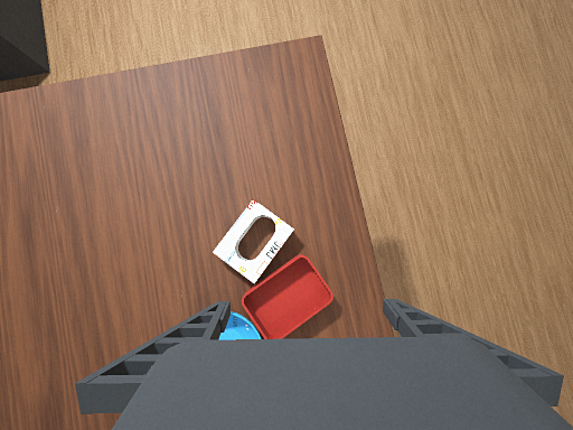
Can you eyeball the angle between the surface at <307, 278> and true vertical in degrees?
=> 90
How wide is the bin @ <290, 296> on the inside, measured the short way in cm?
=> 8
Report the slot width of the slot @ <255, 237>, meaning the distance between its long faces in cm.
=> 4
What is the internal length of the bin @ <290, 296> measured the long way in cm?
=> 12
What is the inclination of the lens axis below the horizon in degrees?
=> 84
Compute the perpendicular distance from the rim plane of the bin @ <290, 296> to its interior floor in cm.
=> 3
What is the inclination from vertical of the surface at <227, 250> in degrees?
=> 90
